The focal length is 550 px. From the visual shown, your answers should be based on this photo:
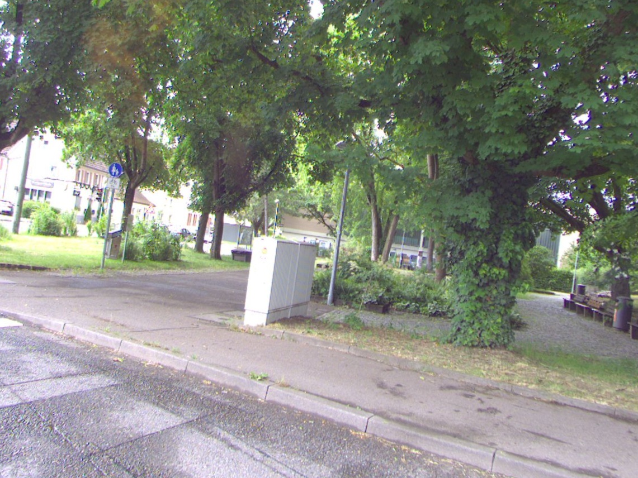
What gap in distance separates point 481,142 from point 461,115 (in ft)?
1.40

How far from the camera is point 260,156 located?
24.5m

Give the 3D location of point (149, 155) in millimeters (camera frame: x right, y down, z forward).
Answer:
(-10003, -4731, 32054)

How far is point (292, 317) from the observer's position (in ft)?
31.3

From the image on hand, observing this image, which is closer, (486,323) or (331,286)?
(486,323)

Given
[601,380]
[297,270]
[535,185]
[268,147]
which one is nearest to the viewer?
[601,380]

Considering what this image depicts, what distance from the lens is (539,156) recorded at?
8.40 metres

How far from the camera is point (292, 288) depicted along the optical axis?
9.25 m

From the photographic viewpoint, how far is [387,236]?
43.2 meters

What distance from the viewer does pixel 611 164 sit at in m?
7.10

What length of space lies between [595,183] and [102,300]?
26.8 feet

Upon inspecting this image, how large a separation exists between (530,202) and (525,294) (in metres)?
1.50

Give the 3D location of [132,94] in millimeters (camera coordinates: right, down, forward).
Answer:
(-4318, -3209, 12557)

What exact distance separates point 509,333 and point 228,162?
18.4 metres

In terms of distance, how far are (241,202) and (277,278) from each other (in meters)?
18.9

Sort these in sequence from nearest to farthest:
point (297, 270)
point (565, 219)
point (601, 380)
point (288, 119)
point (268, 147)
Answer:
point (601, 380) < point (297, 270) < point (288, 119) < point (268, 147) < point (565, 219)

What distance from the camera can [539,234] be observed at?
894 centimetres

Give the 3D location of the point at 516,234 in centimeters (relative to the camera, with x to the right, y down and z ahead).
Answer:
(293, -7, 831)

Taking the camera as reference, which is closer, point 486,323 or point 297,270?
point 486,323

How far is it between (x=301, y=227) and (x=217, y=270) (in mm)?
51228

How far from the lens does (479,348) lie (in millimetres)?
8538

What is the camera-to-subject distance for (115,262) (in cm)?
1702
